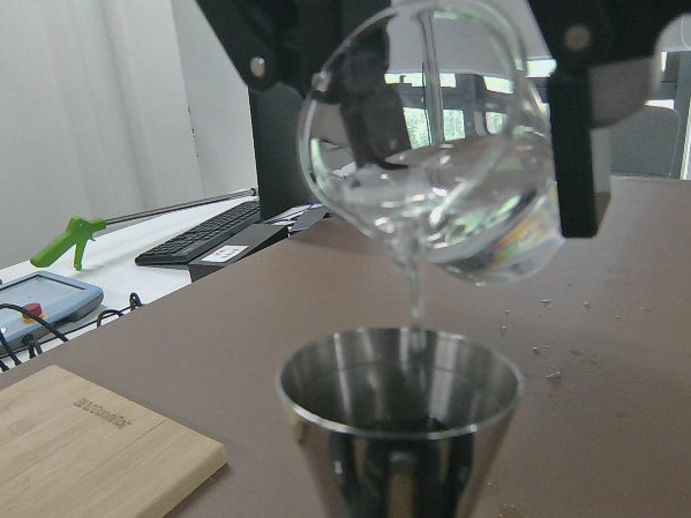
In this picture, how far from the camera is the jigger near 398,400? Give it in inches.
4.9
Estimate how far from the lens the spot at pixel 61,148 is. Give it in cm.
252.3
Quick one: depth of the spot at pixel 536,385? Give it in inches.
17.9
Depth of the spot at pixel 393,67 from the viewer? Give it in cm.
10.8
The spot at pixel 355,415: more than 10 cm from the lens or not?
yes
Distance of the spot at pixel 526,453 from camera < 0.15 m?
no
